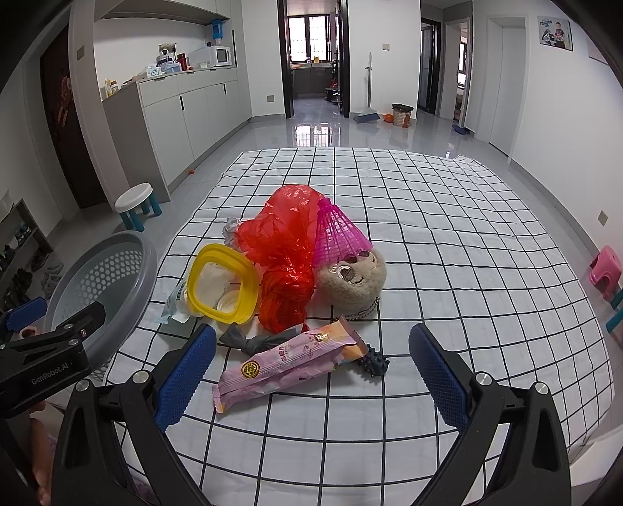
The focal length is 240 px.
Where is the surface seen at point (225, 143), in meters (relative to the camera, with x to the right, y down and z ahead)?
(-0.888, -1.240, 2.103)

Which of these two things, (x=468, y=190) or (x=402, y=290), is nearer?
(x=402, y=290)

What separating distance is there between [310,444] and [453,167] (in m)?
0.639

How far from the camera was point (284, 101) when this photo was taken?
8.606 ft

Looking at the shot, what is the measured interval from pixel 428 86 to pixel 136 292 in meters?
5.318

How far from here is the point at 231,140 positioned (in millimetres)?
2151

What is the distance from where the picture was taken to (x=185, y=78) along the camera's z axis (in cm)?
116.6

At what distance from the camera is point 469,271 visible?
0.876 feet

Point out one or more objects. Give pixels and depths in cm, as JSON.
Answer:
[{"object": "yellow lid", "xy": [224, 282], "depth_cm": 24.6}, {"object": "grey scrap", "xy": [249, 343], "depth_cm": 19.8}, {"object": "pink wrapper", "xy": [286, 364], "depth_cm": 17.4}, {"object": "red plastic bag", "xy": [286, 257], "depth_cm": 23.0}, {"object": "pink shuttlecock", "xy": [337, 238], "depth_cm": 24.3}, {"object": "checked sheet", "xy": [467, 241], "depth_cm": 30.6}]

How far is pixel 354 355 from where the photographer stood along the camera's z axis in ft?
0.591

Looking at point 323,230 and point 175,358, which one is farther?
point 323,230

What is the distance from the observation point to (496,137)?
2.201 m

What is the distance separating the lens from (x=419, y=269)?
27.3 cm

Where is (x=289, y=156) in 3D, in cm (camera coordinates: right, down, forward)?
(-5.6, -26.2, 53.3)

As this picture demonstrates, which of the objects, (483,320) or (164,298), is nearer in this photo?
(483,320)

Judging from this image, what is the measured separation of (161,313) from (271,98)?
3.284 metres

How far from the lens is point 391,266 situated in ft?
0.909

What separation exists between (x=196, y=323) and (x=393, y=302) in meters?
0.213
